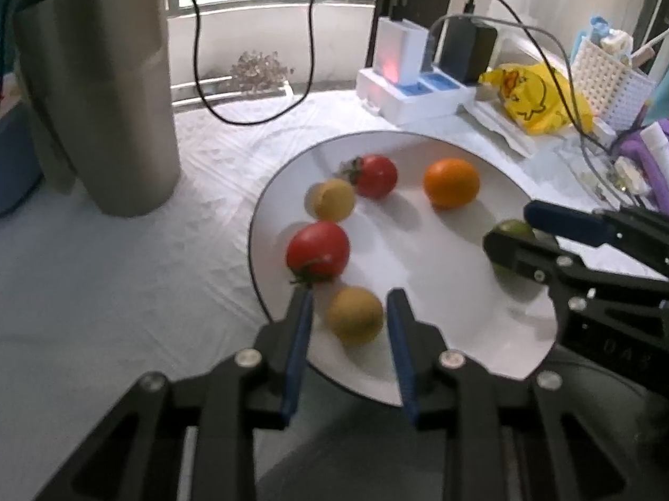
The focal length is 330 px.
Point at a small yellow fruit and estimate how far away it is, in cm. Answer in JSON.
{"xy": [354, 314], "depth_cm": 13.2}
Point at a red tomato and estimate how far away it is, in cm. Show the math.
Position in the image: (319, 251)
Edges: (285, 258), (349, 246)
Apparent size = √((349 - 285)² + (258 - 246)²) = 65 px
Real size ≈ 3.1 cm
Depth = focal length × real size / apparent size = 330 × 3.1 / 65 = 15.7 cm
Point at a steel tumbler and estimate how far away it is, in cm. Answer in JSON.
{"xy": [101, 87], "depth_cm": 11.3}
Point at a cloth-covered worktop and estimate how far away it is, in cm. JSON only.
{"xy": [84, 289], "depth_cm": 13.9}
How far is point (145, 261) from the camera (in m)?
0.161
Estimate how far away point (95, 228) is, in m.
0.168
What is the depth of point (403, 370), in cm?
7.8
